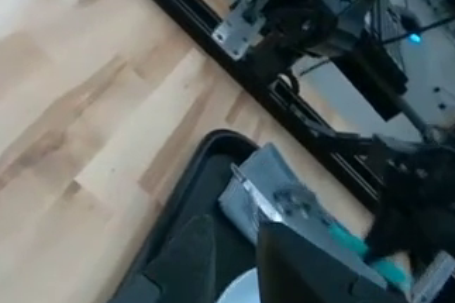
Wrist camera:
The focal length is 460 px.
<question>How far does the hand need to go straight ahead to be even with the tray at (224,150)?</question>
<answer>15.5 in</answer>
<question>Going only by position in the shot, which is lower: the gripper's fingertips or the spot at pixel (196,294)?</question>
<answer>the spot at pixel (196,294)</answer>
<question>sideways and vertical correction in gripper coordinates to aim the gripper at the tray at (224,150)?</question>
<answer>0.8 in to the right / 4.5 in down</answer>
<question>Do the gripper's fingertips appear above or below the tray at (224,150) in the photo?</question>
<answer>below</answer>
